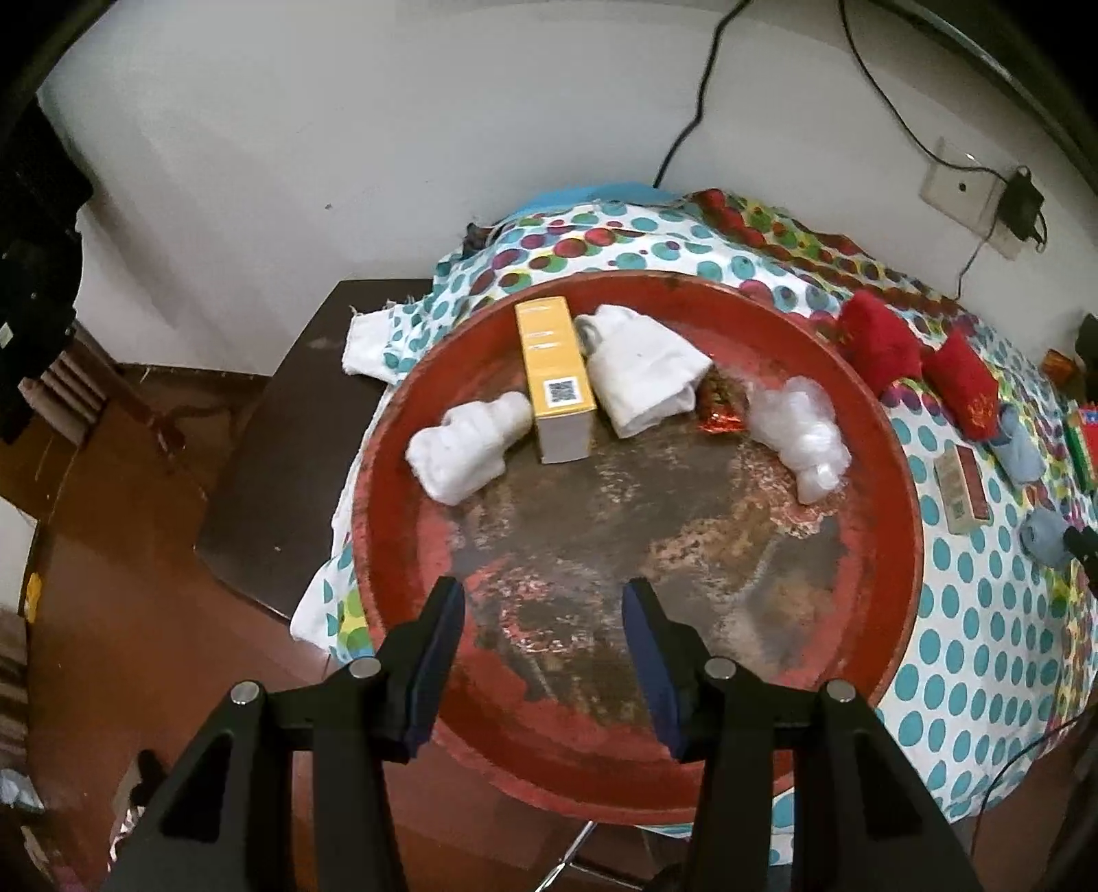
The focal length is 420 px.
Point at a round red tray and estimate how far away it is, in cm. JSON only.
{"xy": [810, 595], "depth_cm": 19.7}
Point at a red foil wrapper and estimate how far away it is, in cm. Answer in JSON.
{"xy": [722, 401], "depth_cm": 23.7}
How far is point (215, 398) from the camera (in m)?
1.082
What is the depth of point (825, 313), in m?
0.286
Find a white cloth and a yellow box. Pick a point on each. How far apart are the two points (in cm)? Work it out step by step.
White cloth: pixel (646, 370), depth ≈ 22.5 cm
Yellow box: pixel (558, 385), depth ≈ 20.9 cm
Difference in the image plane ≈ 5.2 cm
Depth difference = 22.5 - 20.9 = 1.6 cm
Total distance = √(difference in the image plane² + depth difference²) = √(5.2² + 1.6²) = 5.4 cm
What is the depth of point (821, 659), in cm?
18.0
